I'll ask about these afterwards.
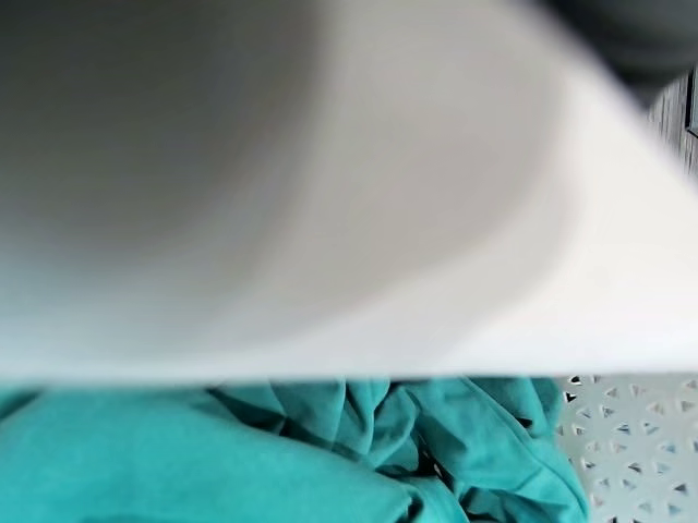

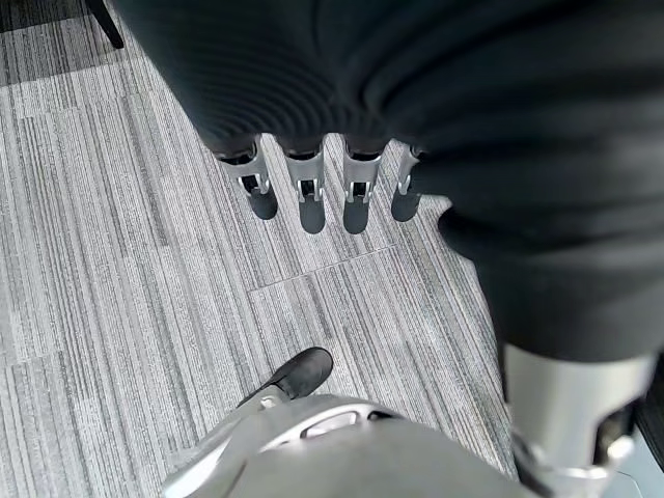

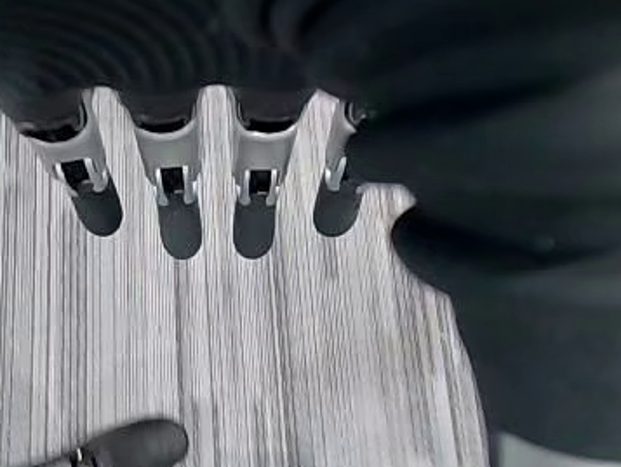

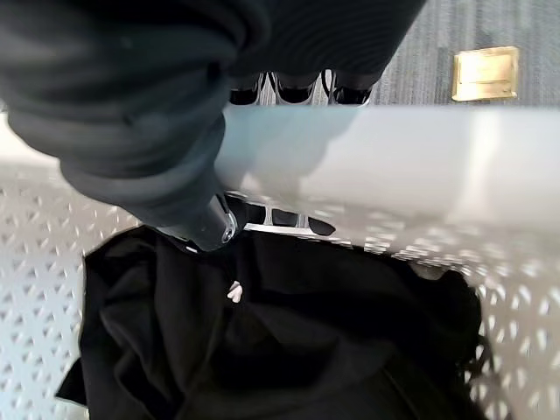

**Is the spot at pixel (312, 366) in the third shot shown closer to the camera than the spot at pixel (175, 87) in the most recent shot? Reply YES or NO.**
NO

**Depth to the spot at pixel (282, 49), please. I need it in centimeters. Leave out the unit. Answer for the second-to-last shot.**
7.6

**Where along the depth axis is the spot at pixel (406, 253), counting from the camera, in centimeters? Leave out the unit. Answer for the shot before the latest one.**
8.3

